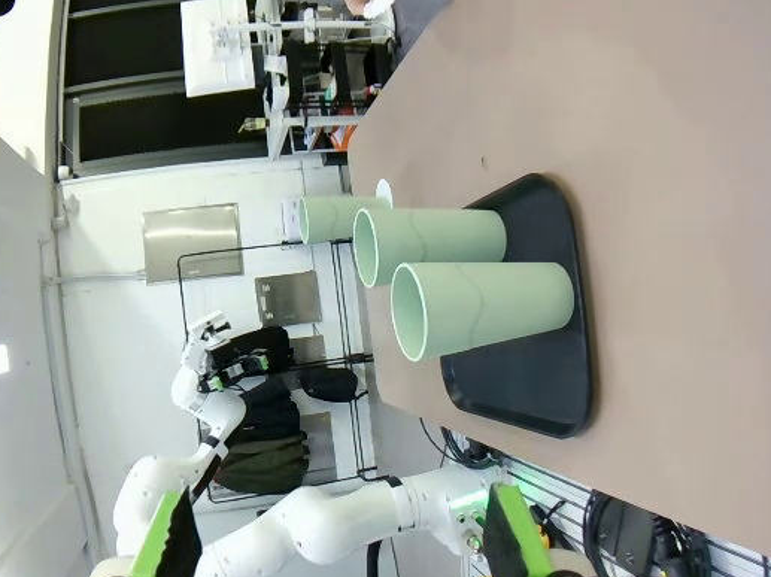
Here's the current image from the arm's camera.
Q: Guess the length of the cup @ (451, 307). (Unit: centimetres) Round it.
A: 17 cm or so.
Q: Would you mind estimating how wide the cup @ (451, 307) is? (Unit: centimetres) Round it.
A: About 7 cm across.
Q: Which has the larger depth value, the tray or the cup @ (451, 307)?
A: the tray
